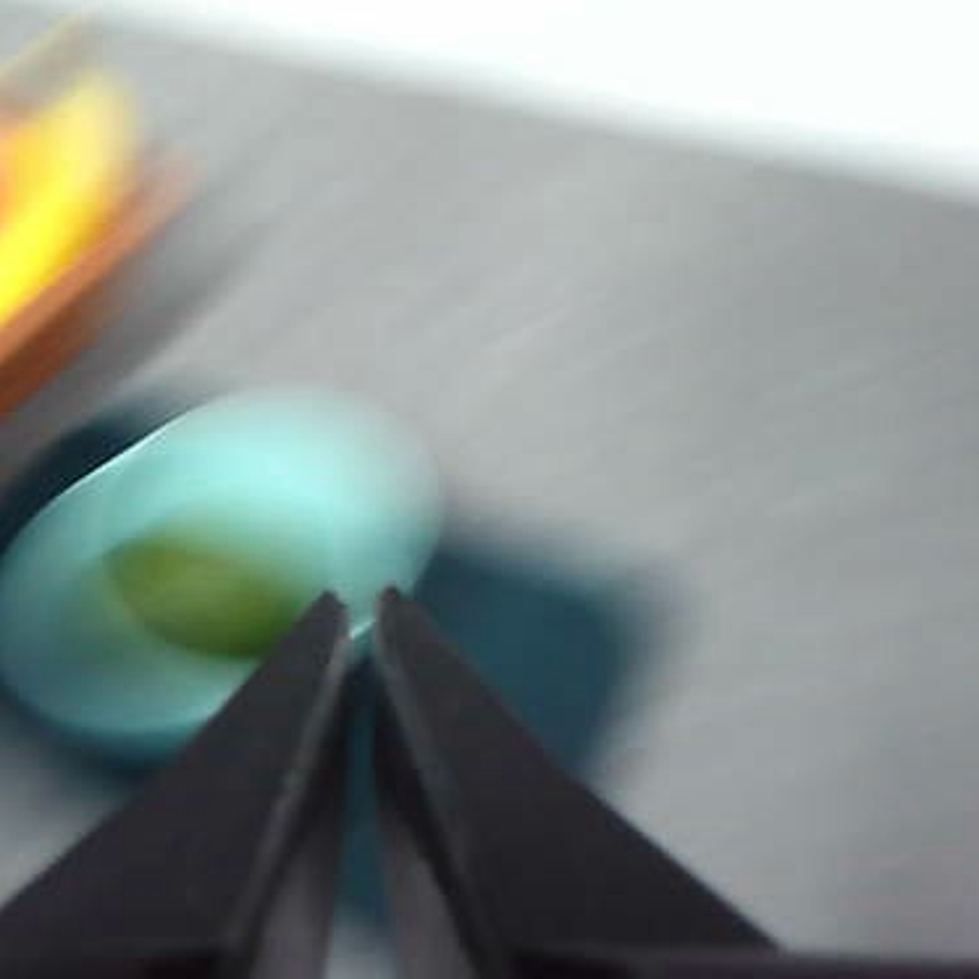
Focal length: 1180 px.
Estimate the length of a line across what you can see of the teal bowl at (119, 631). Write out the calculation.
Real span ≈ 19.7 cm
Edges: (9, 684), (410, 439)
Span in pixels = √((410 − 9)² + (684 − 439)²) = 470 px
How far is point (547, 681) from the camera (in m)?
0.427
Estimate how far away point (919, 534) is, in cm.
48.3
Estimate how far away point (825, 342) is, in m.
0.577
